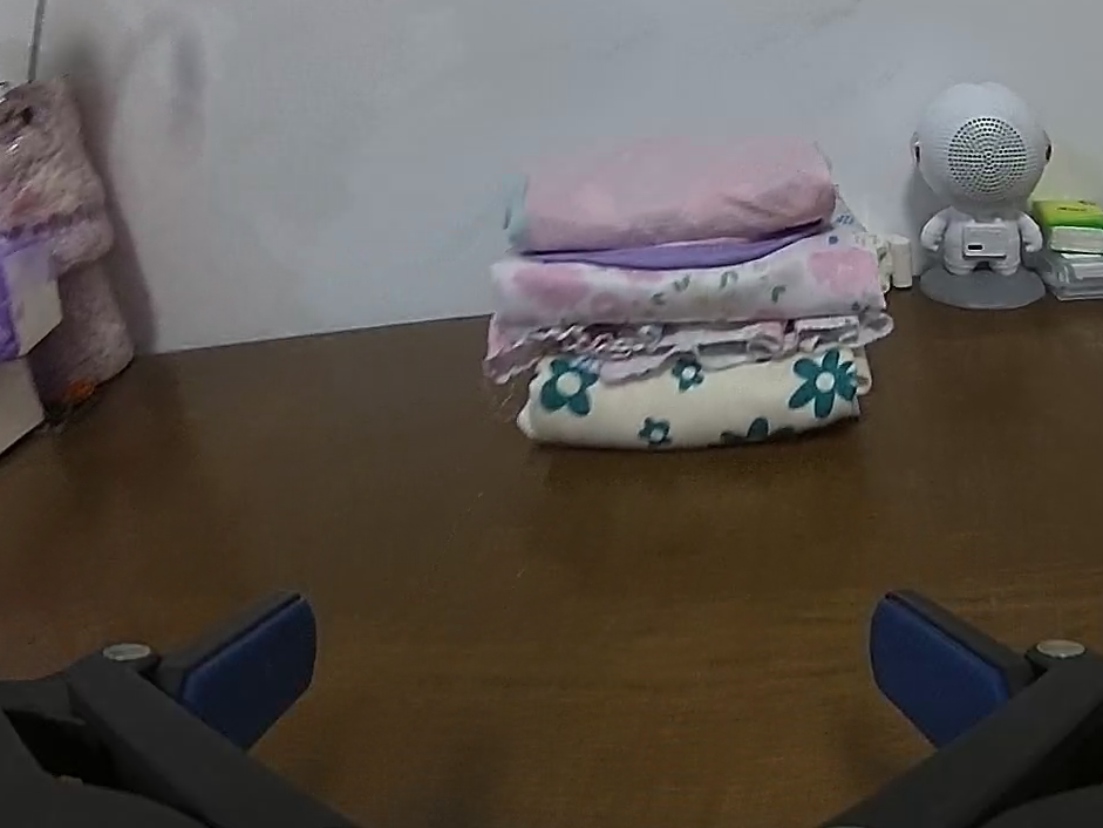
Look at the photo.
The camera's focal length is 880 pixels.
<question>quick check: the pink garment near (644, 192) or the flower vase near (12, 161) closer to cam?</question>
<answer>pink garment</answer>
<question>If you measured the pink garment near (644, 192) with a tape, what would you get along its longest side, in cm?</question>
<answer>13.6</answer>
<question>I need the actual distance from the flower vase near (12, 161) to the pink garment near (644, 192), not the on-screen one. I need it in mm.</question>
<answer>472</answer>
